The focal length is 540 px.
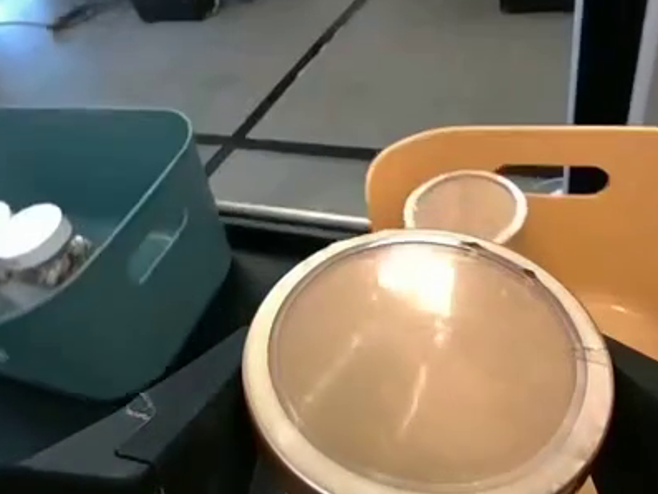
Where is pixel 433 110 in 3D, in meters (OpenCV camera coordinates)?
(0.426, -0.552, 2.176)

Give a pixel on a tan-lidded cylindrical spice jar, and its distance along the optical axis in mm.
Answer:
(430, 382), 79 mm

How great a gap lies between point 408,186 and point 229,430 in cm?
24.5

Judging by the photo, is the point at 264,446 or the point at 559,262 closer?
the point at 264,446

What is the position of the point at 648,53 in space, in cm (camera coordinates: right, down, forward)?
(63.7, -38.5, 102.9)

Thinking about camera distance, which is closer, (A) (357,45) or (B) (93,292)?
(B) (93,292)

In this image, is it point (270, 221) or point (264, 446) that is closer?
point (264, 446)

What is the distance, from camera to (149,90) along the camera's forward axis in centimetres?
300.4

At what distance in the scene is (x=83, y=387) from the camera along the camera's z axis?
1.147 ft

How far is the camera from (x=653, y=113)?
184.8 centimetres

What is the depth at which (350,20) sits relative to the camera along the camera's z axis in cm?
303.3

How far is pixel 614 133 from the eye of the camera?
0.879 ft

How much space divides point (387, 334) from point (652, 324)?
0.295 meters

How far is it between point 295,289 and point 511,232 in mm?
184

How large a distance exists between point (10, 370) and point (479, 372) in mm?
347

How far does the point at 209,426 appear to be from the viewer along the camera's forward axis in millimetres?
73

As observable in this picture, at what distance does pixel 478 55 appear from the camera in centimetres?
237.9

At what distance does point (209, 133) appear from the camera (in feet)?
8.267
